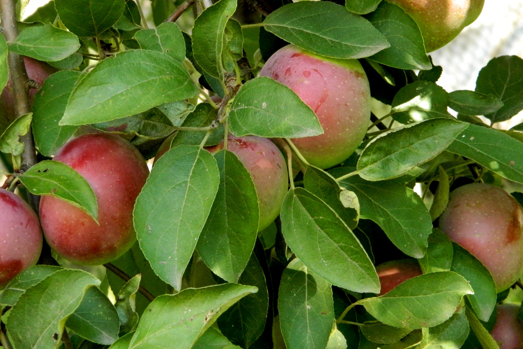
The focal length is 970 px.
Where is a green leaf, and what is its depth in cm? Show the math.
Pixel: (175, 209)
Opposite edges: (159, 276), (192, 147)
Size in pixels = sqrt((192 - 159)^2 + (276 - 147)^2) = 133 px
True size ≈ 6.7 cm
Depth = focal length * true size / size in pixels = 970 * 6.7 / 133 = 48.9 cm
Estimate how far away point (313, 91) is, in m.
0.549
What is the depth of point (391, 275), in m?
0.607
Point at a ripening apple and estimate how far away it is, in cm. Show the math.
Pixel: (111, 196)
Opposite edges: (77, 262), (115, 135)
Size in pixels = sqrt((115 - 77)^2 + (262 - 135)^2) = 133 px
True size ≈ 7.4 cm
Depth = focal length * true size / size in pixels = 970 * 7.4 / 133 = 54.0 cm
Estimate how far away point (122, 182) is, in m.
0.541
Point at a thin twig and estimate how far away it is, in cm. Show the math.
Pixel: (128, 278)
Opposite edges: (105, 263), (154, 299)
Size in pixels = sqrt((154 - 105)^2 + (299 - 263)^2) = 61 px
True size ≈ 4.0 cm
Depth = focal length * true size / size in pixels = 970 * 4.0 / 61 = 63.6 cm
